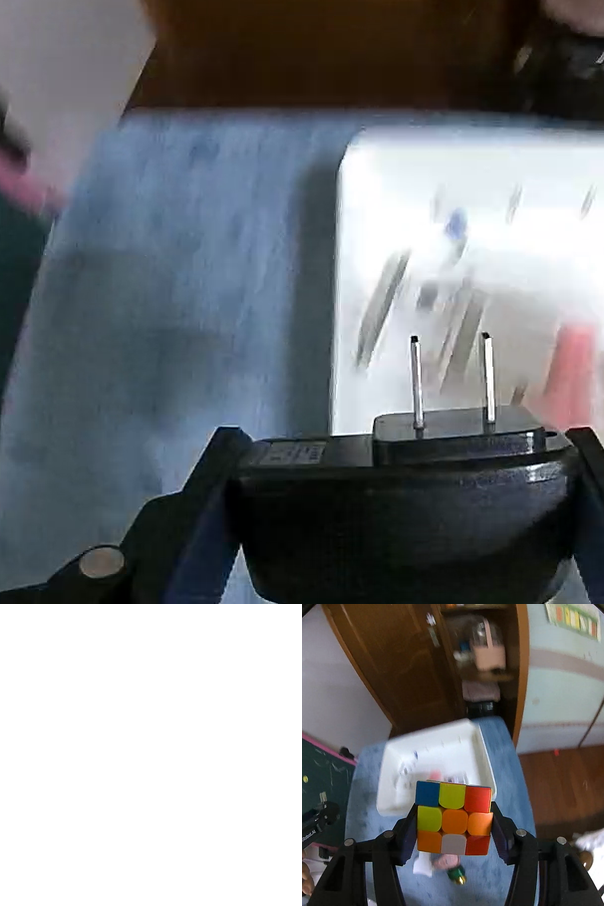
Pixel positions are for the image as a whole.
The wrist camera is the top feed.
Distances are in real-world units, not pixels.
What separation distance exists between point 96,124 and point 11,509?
1.073m

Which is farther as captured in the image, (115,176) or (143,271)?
(115,176)

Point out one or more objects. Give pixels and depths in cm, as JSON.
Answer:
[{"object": "black plug adapter", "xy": [403, 530], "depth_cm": 9.4}, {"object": "blue round table", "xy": [159, 316], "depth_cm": 44.4}]

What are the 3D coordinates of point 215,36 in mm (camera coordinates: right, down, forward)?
(-242, -675, 1468)

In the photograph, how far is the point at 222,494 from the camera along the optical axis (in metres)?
0.101

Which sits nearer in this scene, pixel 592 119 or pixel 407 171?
pixel 407 171

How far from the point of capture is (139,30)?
1406 millimetres

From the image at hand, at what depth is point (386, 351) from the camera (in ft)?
1.284

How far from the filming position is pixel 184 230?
0.477 m

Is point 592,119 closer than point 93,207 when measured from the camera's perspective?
No

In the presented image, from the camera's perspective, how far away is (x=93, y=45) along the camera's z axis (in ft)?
3.954

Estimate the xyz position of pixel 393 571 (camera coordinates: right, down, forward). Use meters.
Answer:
(0.014, 0.046, 0.096)

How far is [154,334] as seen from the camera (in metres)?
0.438

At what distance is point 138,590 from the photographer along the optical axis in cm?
7.5

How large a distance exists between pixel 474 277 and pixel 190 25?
1.301m

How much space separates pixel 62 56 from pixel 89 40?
0.399 ft

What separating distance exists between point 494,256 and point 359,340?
122 millimetres

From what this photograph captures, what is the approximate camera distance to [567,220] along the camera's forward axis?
0.435m
